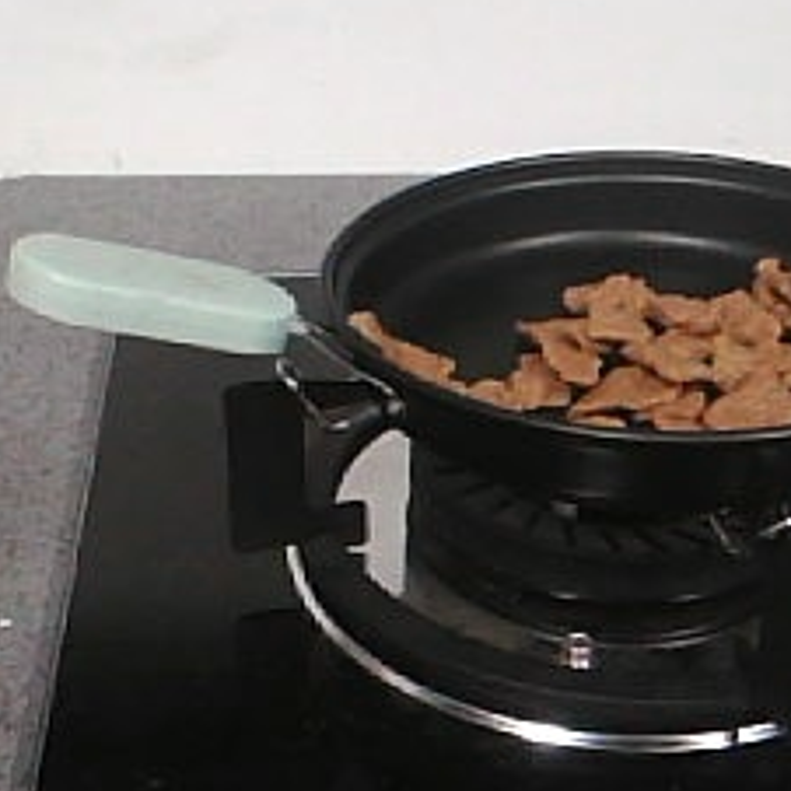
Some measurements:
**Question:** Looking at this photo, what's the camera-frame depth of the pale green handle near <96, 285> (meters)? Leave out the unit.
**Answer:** 0.359

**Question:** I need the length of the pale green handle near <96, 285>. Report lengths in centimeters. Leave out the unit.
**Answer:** 6.5

